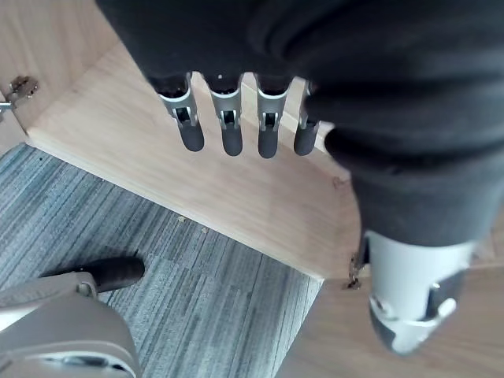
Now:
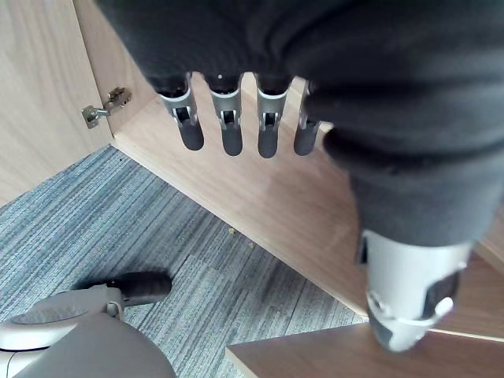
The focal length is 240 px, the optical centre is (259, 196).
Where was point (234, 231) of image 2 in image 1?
[184, 219]
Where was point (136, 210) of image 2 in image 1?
[68, 212]
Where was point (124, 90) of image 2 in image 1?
[29, 78]
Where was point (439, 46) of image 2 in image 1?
on the gripper
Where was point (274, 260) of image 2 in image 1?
[229, 241]
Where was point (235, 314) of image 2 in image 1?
[195, 300]
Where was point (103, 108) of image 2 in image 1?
[5, 100]
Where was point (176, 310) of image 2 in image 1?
[131, 308]
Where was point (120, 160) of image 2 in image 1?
[40, 159]
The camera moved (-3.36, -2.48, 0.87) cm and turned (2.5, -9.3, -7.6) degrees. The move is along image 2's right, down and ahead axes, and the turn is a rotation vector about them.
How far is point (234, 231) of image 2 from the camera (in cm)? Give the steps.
In image 1: (184, 219)
Lens distortion: small
Corrected for the turn = (184, 219) rotated by (-2.5, 9.3, 7.6) degrees = (222, 221)
Shift in x = 222 - 234 = -12 px
Pixels from centre = 222 - 259 = -37 px
Depth = (focal length * move right - pixels from centre * move ahead) / shift = (240 * (-3.36) - (-37) * 0.87) / (-12) = (-806.4 - (-32.19)) / (-12) = -774.21 / (-12) = 64.5 cm
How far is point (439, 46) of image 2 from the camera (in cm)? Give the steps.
In image 1: it moves with the camera, so can't triangulate
Depth by eye ~ 3.3 cm
